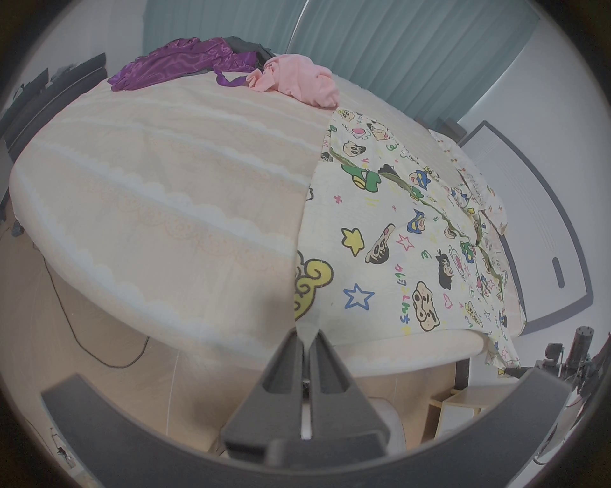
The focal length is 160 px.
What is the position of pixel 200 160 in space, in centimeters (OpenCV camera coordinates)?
(-9.9, -7.9, 13.1)

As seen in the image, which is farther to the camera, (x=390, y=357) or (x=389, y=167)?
(x=389, y=167)

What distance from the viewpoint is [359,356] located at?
4.31 inches

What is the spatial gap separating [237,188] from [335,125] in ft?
0.76

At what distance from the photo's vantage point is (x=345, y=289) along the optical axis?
11.1 centimetres

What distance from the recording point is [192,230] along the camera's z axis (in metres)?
0.10

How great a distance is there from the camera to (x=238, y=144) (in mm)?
158

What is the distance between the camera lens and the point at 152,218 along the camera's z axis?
3.72 inches

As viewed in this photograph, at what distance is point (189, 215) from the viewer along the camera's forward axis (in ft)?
0.35

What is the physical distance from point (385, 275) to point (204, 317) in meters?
0.14

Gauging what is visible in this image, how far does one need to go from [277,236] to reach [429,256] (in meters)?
0.18

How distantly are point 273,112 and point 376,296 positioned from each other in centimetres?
29.3

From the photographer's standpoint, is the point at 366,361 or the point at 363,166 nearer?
the point at 366,361

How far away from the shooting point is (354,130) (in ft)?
0.85

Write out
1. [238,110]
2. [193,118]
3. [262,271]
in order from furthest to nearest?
[238,110], [193,118], [262,271]

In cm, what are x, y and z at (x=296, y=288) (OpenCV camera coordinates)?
(-0.5, 2.9, 10.3)

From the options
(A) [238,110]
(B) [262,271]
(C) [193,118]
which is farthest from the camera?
(A) [238,110]

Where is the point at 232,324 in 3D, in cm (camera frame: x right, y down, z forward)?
(-4.4, 4.9, 8.9)

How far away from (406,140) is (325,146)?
0.44 meters

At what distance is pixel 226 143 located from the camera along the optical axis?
0.501 feet

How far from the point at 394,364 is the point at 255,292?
0.468 feet

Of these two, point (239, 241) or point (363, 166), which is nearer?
point (239, 241)

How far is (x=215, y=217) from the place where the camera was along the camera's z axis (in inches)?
4.47
